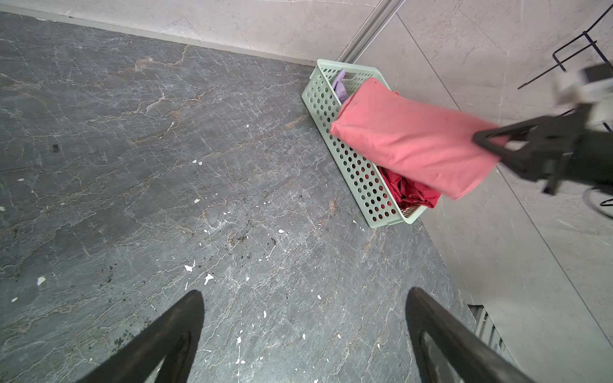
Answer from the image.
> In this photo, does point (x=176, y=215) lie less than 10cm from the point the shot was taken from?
no
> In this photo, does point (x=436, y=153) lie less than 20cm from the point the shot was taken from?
no
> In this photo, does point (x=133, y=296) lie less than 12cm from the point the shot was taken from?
no
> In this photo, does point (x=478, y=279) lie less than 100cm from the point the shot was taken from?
yes
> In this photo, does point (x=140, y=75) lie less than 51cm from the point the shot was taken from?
yes
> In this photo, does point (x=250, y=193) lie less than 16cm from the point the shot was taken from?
no
